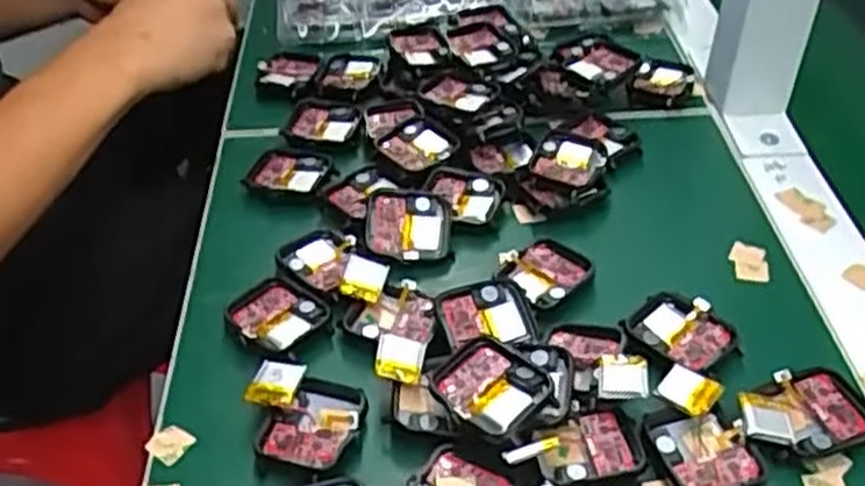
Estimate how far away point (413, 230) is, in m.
0.434
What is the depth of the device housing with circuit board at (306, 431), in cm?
35.4
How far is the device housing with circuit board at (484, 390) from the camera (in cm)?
34.4
